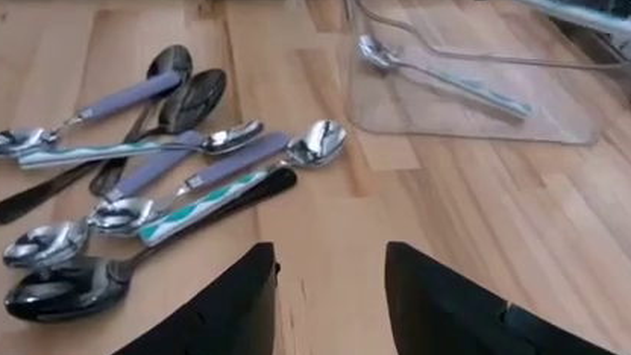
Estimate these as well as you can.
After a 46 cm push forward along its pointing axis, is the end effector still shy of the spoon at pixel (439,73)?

nope

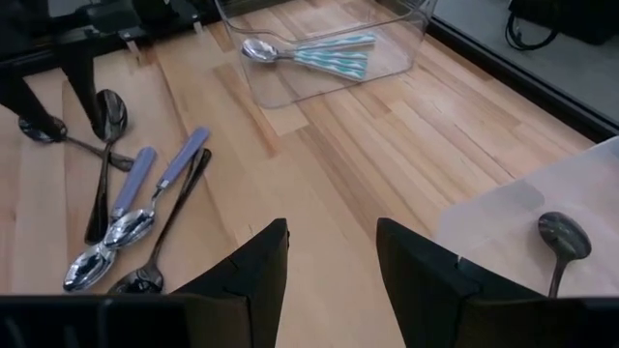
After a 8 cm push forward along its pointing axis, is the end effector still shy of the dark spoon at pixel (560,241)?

yep

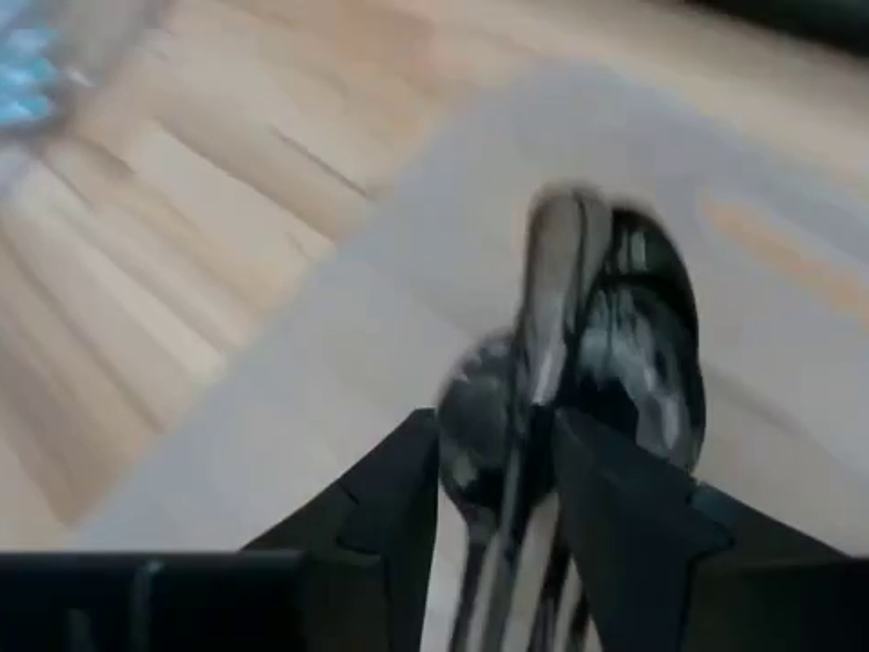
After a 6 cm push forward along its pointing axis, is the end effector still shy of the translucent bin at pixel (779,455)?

nope

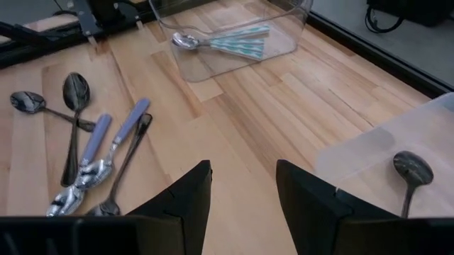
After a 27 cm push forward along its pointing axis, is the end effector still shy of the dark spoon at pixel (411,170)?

nope

